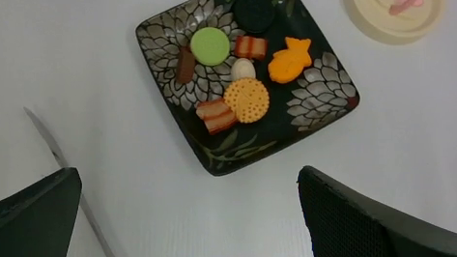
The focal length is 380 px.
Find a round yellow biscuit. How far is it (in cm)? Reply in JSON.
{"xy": [246, 96], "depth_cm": 39.7}
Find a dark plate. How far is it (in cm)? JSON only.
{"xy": [324, 94], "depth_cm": 41.5}
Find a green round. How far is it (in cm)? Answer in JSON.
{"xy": [210, 44], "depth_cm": 42.0}
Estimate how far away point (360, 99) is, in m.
0.431
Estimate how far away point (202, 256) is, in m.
0.382
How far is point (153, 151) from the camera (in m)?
0.406
